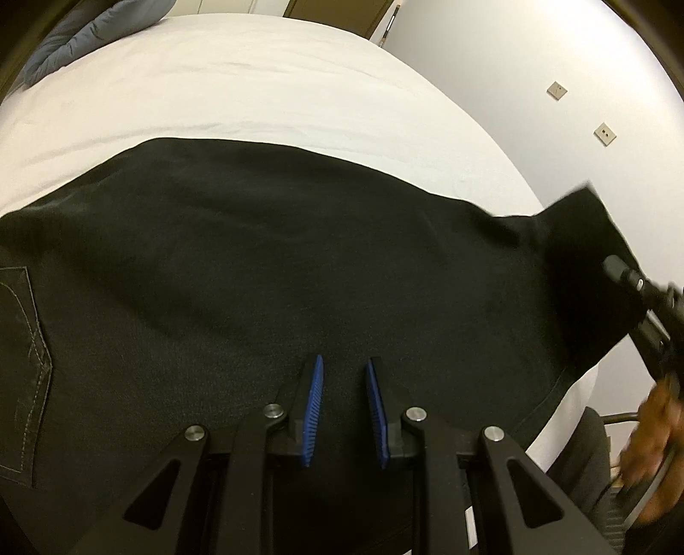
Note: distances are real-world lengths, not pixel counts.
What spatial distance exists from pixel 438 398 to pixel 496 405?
4.9 centimetres

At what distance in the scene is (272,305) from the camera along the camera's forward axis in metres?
0.125

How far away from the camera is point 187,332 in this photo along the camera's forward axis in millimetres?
107

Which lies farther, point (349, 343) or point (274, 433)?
point (349, 343)

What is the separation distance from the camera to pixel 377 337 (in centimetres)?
13.4

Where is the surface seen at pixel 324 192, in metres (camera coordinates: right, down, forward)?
(-0.012, -0.067, 0.165)

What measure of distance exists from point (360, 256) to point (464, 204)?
0.445ft

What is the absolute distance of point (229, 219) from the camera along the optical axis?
0.448 ft

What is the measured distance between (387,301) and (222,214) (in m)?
0.107

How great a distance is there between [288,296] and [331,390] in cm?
5.0

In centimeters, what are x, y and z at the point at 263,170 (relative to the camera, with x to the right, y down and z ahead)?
(-5.3, -8.4, 15.8)

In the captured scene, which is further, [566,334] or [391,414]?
[566,334]

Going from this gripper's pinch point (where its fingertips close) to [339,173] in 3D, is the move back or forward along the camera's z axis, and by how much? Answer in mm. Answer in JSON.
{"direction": "forward", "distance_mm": 45}

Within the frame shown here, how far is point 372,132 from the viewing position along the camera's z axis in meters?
0.246

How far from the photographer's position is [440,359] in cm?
14.1

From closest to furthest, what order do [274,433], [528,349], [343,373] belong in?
[274,433]
[343,373]
[528,349]

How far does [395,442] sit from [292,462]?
0.031 metres

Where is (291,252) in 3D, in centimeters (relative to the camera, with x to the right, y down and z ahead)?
(-2.8, -2.3, 14.0)

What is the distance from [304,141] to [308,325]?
16.7 centimetres

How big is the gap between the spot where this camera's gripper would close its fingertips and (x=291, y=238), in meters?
0.074

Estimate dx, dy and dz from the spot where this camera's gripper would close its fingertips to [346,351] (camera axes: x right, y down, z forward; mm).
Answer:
(2, -8, -5)

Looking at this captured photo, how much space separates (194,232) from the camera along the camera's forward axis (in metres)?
0.127

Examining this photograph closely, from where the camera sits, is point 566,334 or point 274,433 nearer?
point 274,433

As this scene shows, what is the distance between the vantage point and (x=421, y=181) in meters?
0.232

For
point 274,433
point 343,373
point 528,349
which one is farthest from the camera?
point 528,349

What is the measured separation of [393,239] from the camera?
168 mm

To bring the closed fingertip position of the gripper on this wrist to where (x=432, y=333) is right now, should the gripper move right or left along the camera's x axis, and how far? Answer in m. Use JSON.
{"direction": "right", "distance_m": 0.052}
